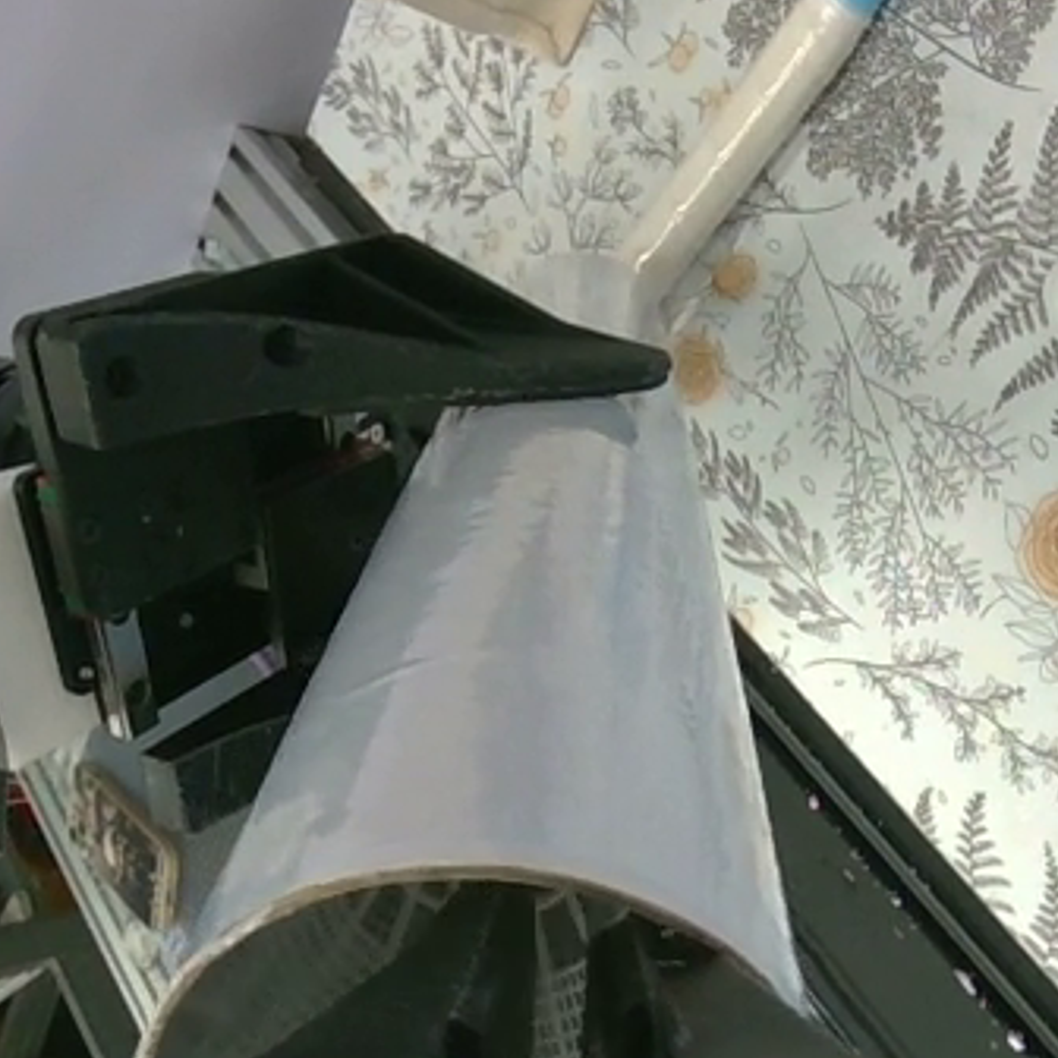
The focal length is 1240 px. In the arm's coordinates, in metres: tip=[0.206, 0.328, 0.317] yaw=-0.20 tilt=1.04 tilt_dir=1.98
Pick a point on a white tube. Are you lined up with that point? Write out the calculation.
White tube: pixel (823, 26)
Going straight down, the gripper lands at: (558, 876)
Gap right in the picture ≈ -0.141 m (as if seen from straight overhead; perspective puts the point's pixel right of the landing spot)
Gap up in the picture ≈ 0.231 m
Picture right, in the arm's axes = (cos(yaw), sin(yaw)) = (cos(-0.20), sin(-0.20)) = (0.980, -0.199)
Picture up, in the arm's axes = (-sin(yaw), cos(yaw)) = (0.199, 0.980)
Move = gap right × picture right + gap up × picture up = -0.141 × (0.980, -0.199) + 0.231 × (0.199, 0.980) = (-0.092, 0.254) m
Goal = tip + move = (0.206, 0.328) + (-0.092, 0.254) = (0.114, 0.582) m
Length of the move = √((-0.092)² + 0.254²) = 0.270 m
Lined up (within 0.02 m)? 0.270 ≥ 0.02, so no
